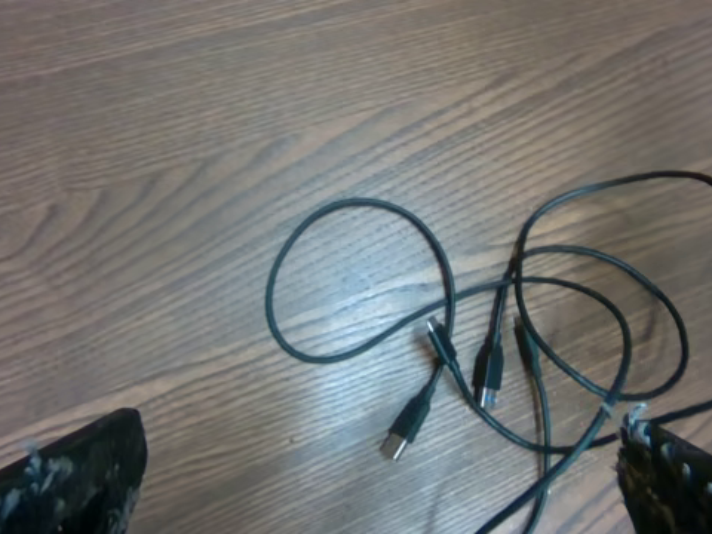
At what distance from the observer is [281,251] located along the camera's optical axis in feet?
1.033

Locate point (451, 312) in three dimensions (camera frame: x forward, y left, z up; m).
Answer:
(0.313, -0.063, -0.030)

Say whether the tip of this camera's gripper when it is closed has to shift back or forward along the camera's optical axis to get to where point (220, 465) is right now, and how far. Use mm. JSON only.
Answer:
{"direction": "forward", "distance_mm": 186}

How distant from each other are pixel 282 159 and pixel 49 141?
14.5cm

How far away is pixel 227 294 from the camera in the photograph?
305mm

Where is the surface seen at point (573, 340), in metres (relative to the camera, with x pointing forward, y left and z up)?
(0.320, -0.149, -0.050)

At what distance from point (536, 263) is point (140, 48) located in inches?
12.27

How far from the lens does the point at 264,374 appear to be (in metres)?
0.295

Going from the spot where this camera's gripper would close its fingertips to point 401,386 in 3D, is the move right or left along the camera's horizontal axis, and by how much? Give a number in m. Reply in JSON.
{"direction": "right", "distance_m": 0.023}

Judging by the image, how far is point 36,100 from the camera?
1.063 feet

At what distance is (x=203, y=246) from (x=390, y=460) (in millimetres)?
175

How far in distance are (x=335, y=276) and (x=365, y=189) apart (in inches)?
2.56

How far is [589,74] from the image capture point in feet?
1.233

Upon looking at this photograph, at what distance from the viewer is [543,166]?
0.351 meters

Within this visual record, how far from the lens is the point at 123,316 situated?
0.296 m

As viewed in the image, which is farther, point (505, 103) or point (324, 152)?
point (505, 103)

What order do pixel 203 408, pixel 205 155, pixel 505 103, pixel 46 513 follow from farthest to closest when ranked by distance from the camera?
pixel 505 103, pixel 205 155, pixel 203 408, pixel 46 513

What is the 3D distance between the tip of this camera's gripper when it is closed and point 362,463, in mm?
211

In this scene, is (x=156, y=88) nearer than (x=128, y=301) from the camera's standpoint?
No

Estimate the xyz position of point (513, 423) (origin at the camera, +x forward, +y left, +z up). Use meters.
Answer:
(0.303, -0.102, -0.101)

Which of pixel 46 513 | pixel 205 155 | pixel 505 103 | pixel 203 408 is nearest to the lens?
pixel 46 513

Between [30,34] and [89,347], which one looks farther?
[30,34]

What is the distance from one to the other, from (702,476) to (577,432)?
10.47 inches

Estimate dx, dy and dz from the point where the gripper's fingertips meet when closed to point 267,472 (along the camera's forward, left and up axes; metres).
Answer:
(0.187, 0.057, -0.085)

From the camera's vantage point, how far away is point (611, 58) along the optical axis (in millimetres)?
383

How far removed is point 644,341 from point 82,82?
1.384ft

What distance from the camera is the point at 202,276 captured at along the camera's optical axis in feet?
1.004
